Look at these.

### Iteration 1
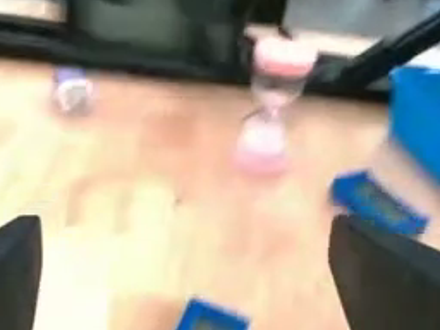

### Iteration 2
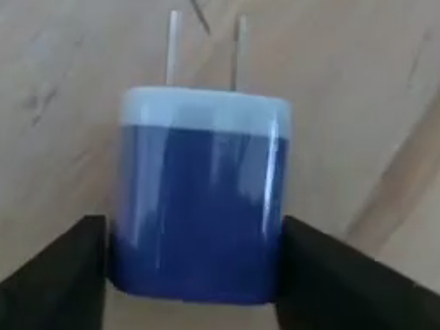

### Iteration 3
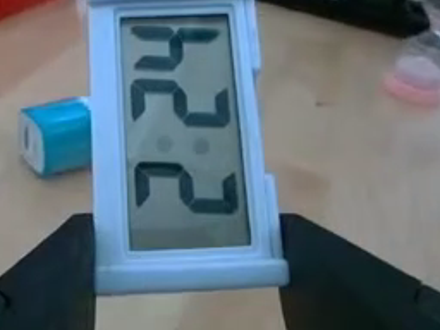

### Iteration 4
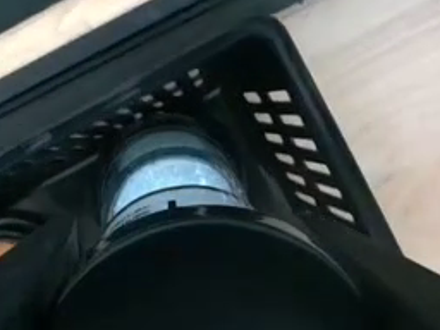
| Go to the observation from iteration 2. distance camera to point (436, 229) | 0.129 meters |
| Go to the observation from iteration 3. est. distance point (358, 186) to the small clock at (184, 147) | 0.223 meters |
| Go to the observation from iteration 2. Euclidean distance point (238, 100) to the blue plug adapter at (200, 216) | 0.020 meters |
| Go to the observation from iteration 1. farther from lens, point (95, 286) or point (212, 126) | point (212, 126) |
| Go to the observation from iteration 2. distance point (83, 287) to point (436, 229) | 0.082 meters |
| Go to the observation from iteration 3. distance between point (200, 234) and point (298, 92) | 0.307 meters |
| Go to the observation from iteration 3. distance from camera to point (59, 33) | 0.394 meters |
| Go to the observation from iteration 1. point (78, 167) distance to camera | 0.415 meters |
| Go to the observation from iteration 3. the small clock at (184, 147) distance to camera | 0.105 meters |
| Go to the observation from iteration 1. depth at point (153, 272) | 0.344 meters |
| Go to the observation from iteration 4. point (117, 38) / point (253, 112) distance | 0.046 meters |
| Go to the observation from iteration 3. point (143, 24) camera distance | 0.106 meters |
